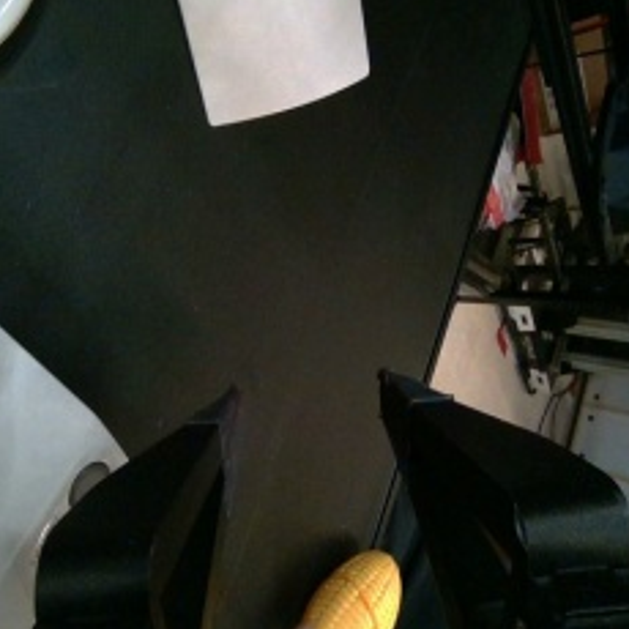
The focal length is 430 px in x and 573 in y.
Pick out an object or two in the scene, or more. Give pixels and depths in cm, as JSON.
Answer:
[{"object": "black table", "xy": [283, 274], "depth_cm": 21.5}]

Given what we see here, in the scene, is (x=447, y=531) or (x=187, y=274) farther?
(x=187, y=274)

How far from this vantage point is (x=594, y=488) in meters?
0.075

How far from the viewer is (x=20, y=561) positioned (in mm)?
115

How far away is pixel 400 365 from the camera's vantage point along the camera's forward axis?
29.5 cm

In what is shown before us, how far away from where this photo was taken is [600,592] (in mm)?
70

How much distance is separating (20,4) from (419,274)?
0.806 ft

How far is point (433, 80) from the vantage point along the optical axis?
298 mm

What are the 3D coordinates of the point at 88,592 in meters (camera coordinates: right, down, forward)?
(-0.037, 0.034, 0.067)

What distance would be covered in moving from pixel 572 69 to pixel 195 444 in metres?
0.470

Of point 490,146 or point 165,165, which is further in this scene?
point 490,146

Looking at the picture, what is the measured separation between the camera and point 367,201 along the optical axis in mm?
258

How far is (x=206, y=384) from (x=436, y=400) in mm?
109

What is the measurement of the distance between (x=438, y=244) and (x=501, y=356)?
1.953 meters

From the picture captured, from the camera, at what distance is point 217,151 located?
185 millimetres

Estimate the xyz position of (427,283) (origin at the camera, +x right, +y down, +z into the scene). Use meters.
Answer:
(0.082, -0.017, 0.311)

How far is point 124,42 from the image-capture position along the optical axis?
0.155 meters

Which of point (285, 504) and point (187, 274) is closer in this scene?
point (187, 274)
